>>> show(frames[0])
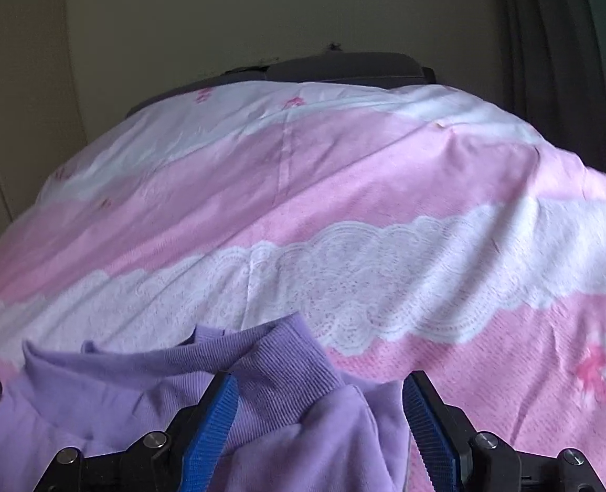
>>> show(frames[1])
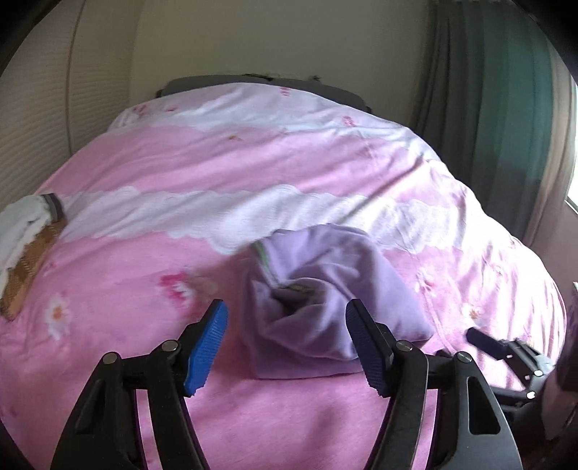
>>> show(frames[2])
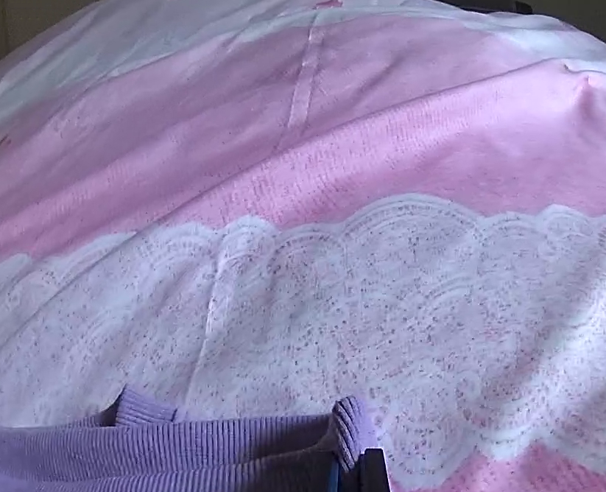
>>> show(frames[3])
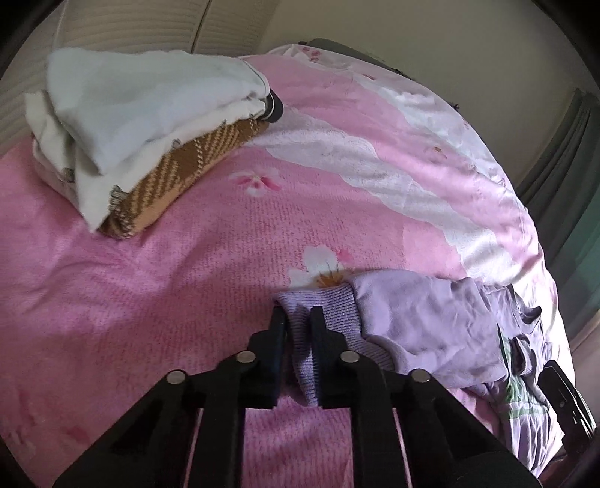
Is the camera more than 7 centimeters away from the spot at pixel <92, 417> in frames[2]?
Yes.
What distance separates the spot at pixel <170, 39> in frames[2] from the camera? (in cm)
About 51.1 centimeters.
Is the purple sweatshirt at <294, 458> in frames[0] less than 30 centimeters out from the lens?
Yes.
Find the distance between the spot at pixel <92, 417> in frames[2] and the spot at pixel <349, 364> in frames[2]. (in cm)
About 10.3 centimeters.
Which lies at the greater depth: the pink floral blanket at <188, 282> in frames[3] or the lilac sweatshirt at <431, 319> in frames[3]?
The lilac sweatshirt.
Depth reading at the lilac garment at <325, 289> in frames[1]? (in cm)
About 16.0 centimeters.
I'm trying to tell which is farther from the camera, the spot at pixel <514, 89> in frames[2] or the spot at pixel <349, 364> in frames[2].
The spot at pixel <514, 89> in frames[2].
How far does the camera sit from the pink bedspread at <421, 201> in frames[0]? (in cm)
About 30.8 centimeters.
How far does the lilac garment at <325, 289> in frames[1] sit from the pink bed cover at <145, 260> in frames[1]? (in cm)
About 22.2 centimeters.
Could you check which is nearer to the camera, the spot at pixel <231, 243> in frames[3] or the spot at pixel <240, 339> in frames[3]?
The spot at pixel <240, 339> in frames[3].
